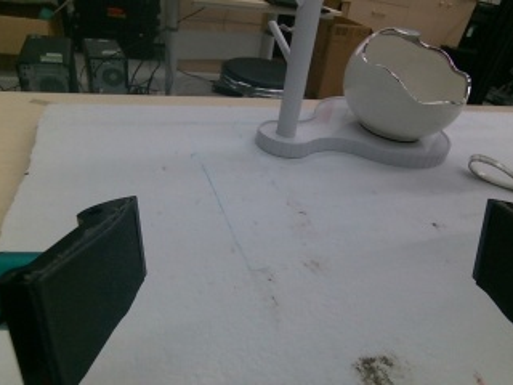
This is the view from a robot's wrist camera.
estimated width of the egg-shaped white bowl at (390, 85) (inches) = 4.9
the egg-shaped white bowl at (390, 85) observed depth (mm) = 341
